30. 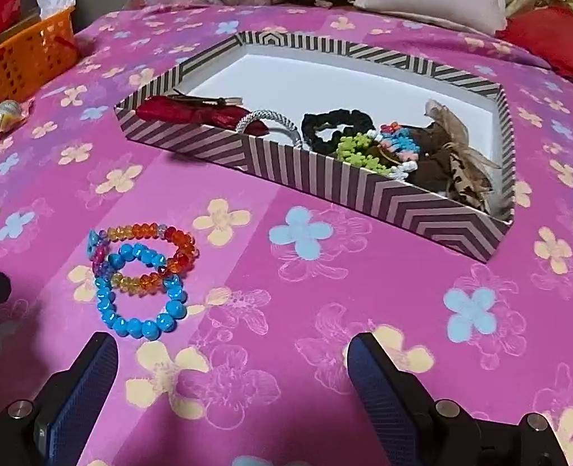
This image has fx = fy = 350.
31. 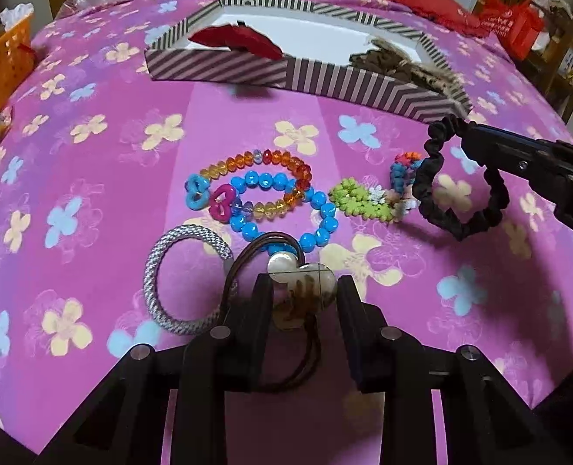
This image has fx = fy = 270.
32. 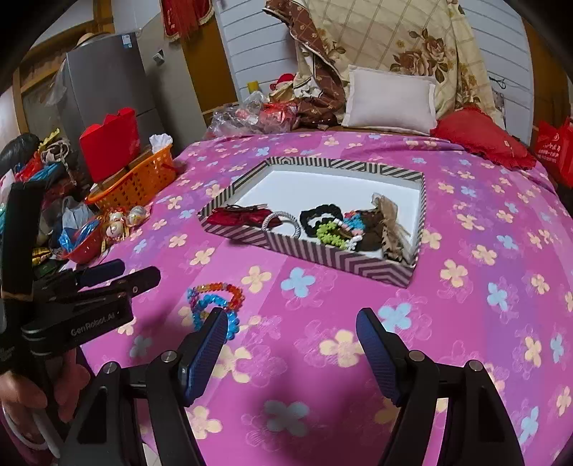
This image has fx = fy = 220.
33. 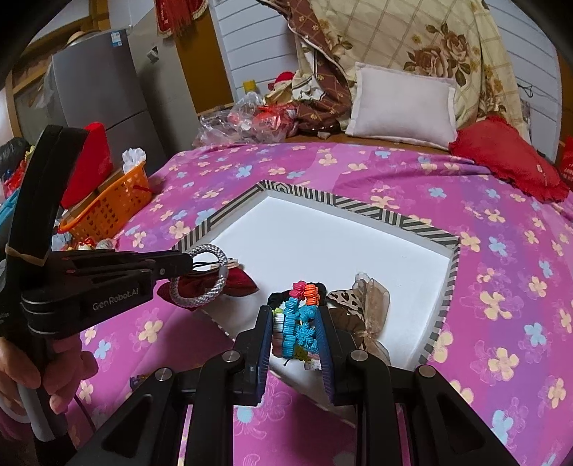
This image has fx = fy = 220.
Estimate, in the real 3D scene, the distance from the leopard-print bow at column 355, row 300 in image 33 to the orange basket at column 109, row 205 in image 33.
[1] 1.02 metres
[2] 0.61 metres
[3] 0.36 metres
2

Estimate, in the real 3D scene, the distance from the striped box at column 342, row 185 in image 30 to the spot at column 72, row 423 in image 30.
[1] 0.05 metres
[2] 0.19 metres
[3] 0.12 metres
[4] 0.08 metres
2

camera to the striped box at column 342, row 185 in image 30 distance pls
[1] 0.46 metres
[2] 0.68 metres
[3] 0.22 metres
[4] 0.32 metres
3

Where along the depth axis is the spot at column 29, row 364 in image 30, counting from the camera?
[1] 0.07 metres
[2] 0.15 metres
2

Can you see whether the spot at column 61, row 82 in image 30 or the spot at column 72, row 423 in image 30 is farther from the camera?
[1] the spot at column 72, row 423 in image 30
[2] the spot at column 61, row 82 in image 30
2

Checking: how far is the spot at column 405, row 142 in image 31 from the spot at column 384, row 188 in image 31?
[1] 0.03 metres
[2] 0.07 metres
2

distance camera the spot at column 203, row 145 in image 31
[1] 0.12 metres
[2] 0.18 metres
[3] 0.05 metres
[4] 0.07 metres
2

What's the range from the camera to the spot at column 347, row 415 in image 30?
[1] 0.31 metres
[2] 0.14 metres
2

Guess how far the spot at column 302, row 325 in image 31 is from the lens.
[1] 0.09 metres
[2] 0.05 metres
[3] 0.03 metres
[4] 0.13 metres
4

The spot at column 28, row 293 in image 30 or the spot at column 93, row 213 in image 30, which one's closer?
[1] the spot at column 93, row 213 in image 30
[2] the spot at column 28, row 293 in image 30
2

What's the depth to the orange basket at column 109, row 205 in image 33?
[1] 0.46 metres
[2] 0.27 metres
1

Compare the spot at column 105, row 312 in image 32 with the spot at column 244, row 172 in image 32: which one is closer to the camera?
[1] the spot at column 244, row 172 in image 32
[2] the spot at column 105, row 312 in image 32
2

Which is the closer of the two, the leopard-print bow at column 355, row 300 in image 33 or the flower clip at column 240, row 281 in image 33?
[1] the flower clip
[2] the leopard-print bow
2

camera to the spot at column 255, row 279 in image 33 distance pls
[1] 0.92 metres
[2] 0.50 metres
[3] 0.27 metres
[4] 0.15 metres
3

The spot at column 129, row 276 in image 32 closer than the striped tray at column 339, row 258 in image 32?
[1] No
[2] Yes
2

